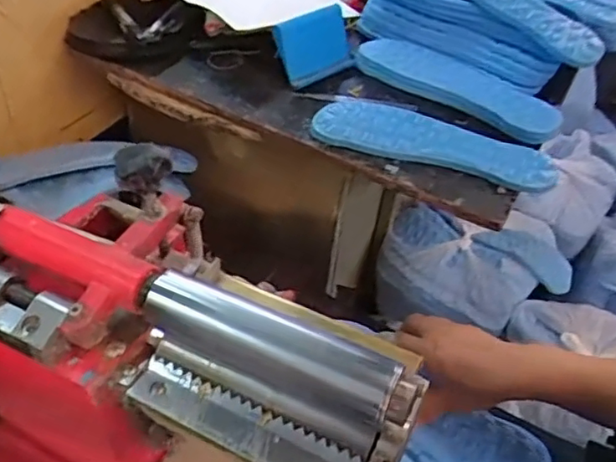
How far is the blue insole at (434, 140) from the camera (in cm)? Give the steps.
Edges: (314, 115), (558, 175)
Physical span ≈ 27.7 cm
Apparent span = √((558 − 314)² + (175 − 115)²) = 251 px
Focal length ≈ 590 px
Depth = focal length × physical span ÷ apparent span = 590 × 27.7 ÷ 251 = 65.1 cm
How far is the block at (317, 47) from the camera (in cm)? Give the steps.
Edges: (278, 57), (346, 33)
Physical span ≈ 8.7 cm
Apparent span = √((346 − 278)² + (57 − 33)²) = 72 px
Depth = focal length × physical span ÷ apparent span = 590 × 8.7 ÷ 72 = 71.3 cm
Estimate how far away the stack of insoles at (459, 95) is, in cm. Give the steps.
Edges: (360, 46), (557, 131)
Physical span ≈ 26.6 cm
Apparent span = √((557 − 360)² + (131 − 46)²) = 215 px
Depth = focal length × physical span ÷ apparent span = 590 × 26.6 ÷ 215 = 73.0 cm
